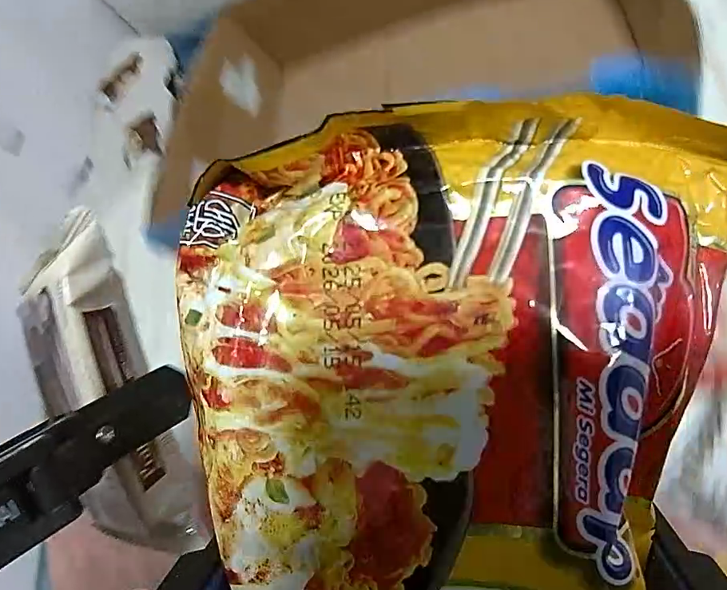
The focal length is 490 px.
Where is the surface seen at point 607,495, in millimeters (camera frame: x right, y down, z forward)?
(38, 31, 65)

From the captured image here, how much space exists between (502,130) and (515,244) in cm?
2.1

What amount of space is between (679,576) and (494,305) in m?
0.06

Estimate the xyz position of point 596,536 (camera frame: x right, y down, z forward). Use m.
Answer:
(0.036, 0.038, 0.065)

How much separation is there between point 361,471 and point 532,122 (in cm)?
6.4

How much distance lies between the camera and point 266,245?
8.0cm

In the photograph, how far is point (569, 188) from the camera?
0.230 feet

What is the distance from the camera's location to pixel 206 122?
354 mm

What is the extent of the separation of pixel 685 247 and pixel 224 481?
87 millimetres

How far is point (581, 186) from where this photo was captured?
70mm

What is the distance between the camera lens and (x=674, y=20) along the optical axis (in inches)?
7.06

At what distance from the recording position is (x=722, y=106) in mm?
207

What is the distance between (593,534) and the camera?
0.07 metres

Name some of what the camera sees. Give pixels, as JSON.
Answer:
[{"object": "cookie pack", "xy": [81, 338]}, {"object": "box", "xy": [449, 11]}]

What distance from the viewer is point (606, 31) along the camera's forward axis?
0.860ft
